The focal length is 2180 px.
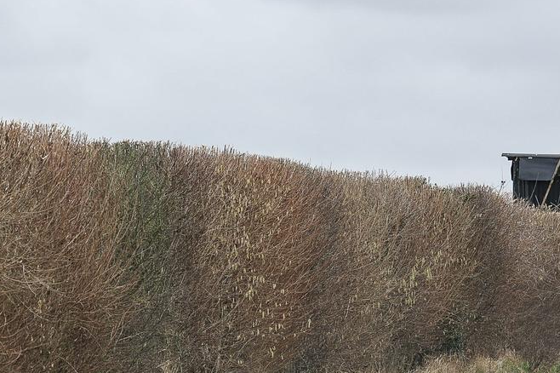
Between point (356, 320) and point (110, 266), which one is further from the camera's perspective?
point (356, 320)

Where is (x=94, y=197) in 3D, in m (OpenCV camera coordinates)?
(-2.25, 0.14, 26.39)

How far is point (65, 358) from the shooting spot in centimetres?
2523

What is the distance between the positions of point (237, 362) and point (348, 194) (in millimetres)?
7388

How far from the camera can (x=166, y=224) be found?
29.0 m

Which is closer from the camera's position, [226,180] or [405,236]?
[226,180]

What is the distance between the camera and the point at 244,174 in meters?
32.1

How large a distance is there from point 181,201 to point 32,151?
16.8ft

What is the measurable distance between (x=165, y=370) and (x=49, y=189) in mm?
4541

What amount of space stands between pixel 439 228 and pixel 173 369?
565 inches

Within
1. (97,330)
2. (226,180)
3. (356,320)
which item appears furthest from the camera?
(356,320)

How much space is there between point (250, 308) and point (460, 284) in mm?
12497

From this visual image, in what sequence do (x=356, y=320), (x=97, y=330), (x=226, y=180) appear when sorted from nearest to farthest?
(x=97, y=330) < (x=226, y=180) < (x=356, y=320)

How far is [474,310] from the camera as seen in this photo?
44528 mm

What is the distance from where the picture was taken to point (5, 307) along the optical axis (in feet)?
75.0

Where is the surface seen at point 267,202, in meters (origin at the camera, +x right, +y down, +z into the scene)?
(-0.18, 0.24, 32.63)

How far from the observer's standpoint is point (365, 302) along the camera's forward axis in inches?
1472

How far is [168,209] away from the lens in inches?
1146

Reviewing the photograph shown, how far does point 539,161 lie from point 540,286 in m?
7.84

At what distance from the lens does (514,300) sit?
4696cm

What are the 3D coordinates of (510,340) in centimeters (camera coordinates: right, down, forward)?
(496, 331, 4700)

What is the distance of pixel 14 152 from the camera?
2412 cm

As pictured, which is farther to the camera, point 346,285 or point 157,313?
point 346,285
